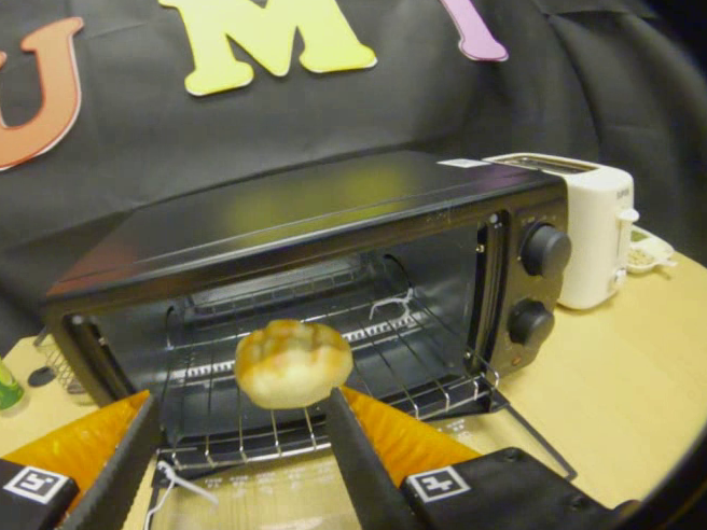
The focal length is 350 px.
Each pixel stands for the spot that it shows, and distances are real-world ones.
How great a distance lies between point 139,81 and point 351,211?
0.50 m

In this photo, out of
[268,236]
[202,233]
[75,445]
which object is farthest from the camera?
[202,233]

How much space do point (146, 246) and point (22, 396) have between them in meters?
0.32

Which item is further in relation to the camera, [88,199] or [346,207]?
[88,199]

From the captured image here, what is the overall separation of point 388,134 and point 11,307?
77.2 cm

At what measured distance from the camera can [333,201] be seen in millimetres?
207

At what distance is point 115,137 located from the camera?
1.368 ft

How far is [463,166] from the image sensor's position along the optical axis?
261mm

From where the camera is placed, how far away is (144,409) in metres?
0.11

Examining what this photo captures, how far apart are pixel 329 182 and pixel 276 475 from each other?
264mm

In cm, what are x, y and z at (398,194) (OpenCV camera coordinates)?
(2.8, -4.6, 20.2)

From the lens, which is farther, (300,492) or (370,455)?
(300,492)

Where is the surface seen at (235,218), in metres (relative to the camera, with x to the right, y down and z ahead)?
(-0.072, -0.034, 0.208)

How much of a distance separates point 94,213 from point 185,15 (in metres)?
0.44

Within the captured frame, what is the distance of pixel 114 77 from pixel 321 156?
37.7 cm

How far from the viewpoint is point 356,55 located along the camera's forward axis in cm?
52.3

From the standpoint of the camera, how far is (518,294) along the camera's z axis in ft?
0.71

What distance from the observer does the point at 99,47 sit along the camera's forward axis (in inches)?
14.41

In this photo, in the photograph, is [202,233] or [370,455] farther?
[202,233]

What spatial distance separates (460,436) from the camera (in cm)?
23.4

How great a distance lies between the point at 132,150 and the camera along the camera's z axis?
43.1 centimetres

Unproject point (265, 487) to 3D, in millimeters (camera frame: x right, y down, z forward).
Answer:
(-48, 184, 201)

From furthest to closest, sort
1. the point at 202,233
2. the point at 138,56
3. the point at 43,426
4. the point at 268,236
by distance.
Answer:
the point at 138,56 → the point at 43,426 → the point at 202,233 → the point at 268,236
